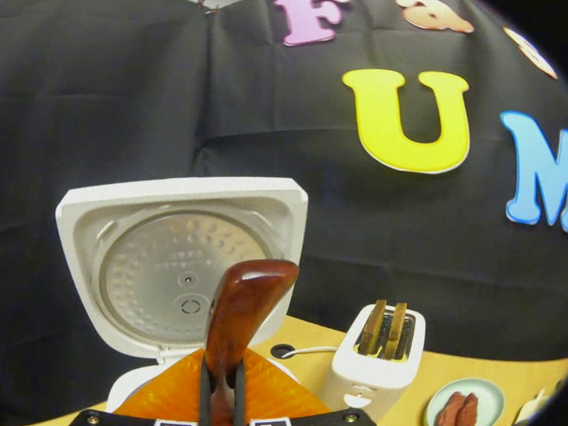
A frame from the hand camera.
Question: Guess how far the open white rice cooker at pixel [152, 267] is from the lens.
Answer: ~22.2 cm

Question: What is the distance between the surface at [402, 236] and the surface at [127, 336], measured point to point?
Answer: ~61.2 cm

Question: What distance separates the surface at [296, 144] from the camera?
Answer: ~69.6 cm

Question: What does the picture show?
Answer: A gripper holds a brown wooden utensil in front of an open white rice cooker, with a toaster and a plate of food to the right and colorful letters on a black backdrop.

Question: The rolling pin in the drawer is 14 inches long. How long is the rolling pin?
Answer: The rolling pin is 14 inches long.

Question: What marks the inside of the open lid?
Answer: Small round dimples

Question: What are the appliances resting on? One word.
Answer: Table

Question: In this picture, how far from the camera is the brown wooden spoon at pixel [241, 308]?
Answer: ~8.5 cm

